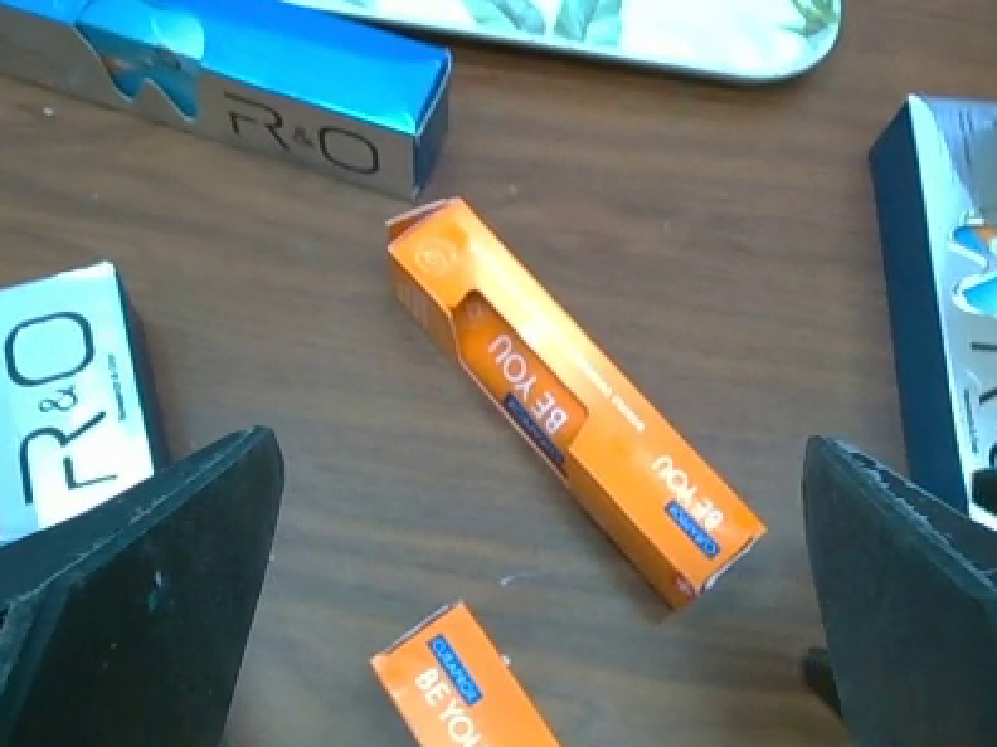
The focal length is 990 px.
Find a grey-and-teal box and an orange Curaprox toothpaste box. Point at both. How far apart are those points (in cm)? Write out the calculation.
Grey-and-teal box: pixel (81, 16), depth ~ 35.3 cm
Orange Curaprox toothpaste box: pixel (658, 499), depth ~ 31.9 cm
Difference in the image plane ~ 26.6 cm
Depth difference = 35.3 - 31.9 = 3.4 cm
Distance = sqrt(difference in the image plane**2 + depth difference**2) = sqrt(26.6**2 + 3.4**2) = 26.8 cm
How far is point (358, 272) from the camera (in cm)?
37.7
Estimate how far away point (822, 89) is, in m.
0.450
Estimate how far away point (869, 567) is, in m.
0.116
